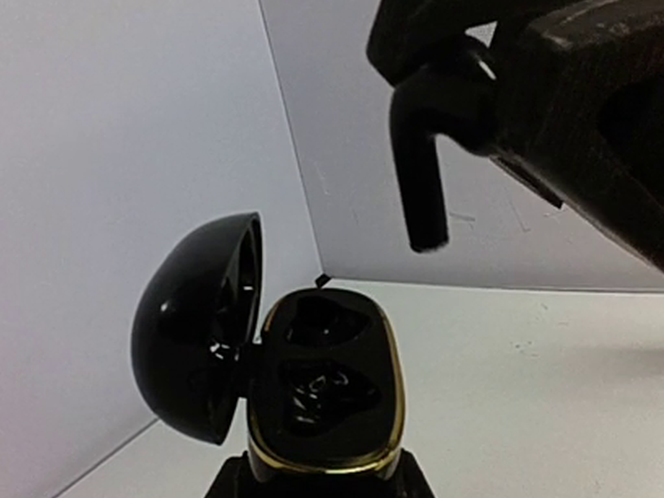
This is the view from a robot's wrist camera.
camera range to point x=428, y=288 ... 93.0 cm.
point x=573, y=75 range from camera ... 6.3 cm.
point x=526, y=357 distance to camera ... 68.1 cm.
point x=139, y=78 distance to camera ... 70.9 cm.
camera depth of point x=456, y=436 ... 58.1 cm.
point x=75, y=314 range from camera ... 64.5 cm.
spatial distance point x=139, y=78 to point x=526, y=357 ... 64.0 cm.
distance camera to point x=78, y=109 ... 63.1 cm.
